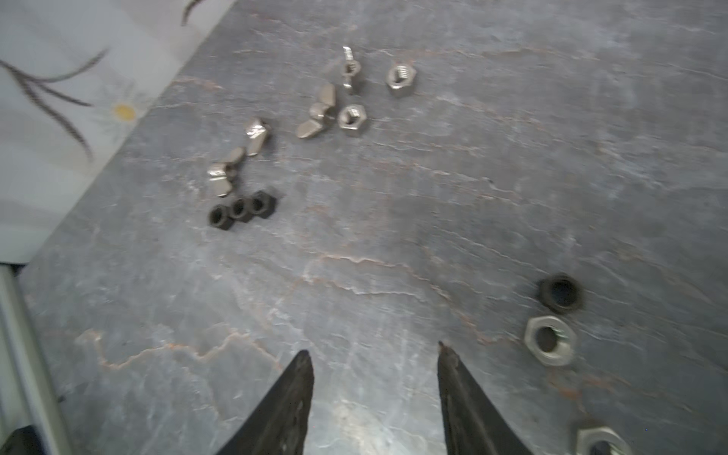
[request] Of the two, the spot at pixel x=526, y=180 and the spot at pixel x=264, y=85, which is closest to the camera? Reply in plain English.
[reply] The closer one is the spot at pixel x=526, y=180.
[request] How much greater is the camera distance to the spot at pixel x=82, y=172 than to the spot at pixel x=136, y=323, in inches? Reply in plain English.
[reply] Something like 3.8 in.
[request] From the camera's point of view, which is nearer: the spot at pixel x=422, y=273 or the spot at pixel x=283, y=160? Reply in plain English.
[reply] Going with the spot at pixel x=422, y=273.
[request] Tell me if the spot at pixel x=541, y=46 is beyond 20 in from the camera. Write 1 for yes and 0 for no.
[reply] 0
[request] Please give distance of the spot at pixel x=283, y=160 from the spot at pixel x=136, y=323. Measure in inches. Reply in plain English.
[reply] Roughly 8.0 in.
